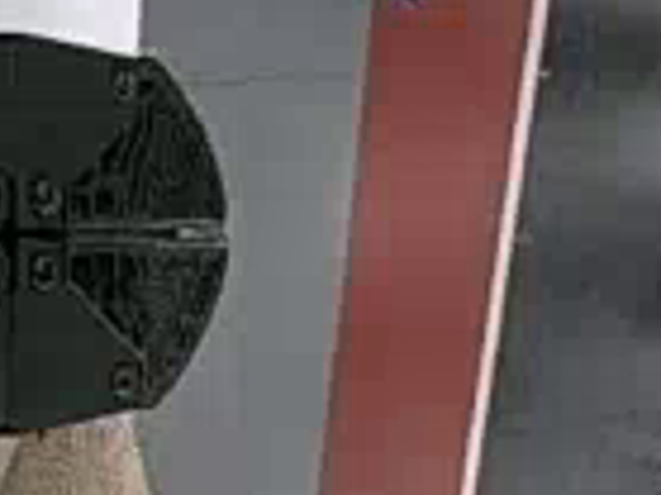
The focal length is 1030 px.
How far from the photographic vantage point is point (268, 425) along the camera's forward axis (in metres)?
2.242

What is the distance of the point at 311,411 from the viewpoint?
7.805 ft

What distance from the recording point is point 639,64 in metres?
3.839

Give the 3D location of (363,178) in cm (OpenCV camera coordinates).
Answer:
(8.5, -15.6, 237.0)

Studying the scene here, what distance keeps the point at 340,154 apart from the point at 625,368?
2.871 meters

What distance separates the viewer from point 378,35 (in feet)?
7.470

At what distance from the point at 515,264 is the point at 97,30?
9.269ft

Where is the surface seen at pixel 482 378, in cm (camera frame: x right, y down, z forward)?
(48.2, 41.1, 321.8)

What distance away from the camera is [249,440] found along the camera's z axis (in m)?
2.196

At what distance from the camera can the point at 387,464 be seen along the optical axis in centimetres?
281.7

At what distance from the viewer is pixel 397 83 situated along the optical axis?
7.872 ft

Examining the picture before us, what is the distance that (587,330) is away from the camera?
4.041 meters

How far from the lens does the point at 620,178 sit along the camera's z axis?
13.002 ft

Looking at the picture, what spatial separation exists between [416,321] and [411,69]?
27.70 inches

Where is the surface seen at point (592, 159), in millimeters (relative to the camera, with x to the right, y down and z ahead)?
(944, -318, 3625)

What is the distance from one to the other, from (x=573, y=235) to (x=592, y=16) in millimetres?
798
